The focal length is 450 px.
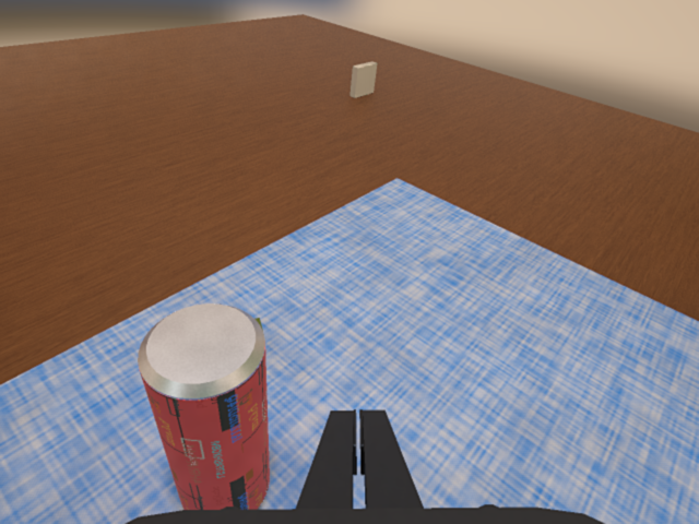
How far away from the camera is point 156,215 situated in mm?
2023

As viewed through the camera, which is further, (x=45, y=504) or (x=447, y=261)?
(x=447, y=261)

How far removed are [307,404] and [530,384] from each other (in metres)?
0.179

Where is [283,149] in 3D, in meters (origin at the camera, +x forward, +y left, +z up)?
(2.672, 0.394, 0.673)

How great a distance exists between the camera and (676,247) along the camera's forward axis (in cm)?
223.6

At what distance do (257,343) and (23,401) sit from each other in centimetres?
22.2

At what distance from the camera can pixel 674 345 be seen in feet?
1.347

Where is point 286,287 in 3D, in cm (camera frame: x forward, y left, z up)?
(42.1, 5.9, -2.4)

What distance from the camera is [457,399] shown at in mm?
343

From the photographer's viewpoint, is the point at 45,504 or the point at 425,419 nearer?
the point at 45,504

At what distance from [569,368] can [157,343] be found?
330 mm

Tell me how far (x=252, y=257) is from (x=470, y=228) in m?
0.255

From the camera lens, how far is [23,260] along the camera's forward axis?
1.713m

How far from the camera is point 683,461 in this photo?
320 millimetres

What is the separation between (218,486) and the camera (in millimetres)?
223

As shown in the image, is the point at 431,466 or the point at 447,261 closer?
the point at 431,466

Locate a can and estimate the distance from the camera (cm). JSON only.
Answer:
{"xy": [210, 404], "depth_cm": 18.0}

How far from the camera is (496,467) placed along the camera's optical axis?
30.3 cm
